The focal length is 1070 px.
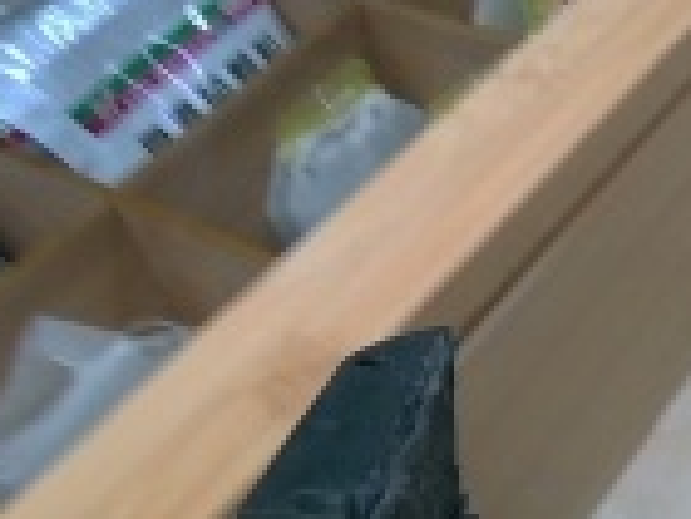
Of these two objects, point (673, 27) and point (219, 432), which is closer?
point (219, 432)

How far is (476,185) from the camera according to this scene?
162 mm

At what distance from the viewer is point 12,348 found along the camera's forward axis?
19.5cm

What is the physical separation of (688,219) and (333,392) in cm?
13.5

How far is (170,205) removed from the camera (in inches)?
8.43

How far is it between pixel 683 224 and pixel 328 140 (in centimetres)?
7.5

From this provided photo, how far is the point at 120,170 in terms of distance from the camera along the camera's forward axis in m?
0.224

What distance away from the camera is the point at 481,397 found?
0.166m

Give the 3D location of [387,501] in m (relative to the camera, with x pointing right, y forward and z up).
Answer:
(0.003, 0.074, -0.017)

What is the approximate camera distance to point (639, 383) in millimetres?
212

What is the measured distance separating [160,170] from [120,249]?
0.64 inches

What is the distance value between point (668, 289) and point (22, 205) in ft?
0.420

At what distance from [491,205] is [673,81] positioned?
49mm

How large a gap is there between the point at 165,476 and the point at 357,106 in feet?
0.392

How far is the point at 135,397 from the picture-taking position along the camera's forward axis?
0.468ft

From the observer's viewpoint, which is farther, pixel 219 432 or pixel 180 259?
pixel 180 259

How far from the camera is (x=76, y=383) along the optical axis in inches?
7.44

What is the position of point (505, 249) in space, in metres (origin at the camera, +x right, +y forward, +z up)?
(0.024, 0.157, 0.002)

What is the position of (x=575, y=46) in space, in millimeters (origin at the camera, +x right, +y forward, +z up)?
(40, 183, 37)

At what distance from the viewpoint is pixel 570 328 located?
0.592 ft
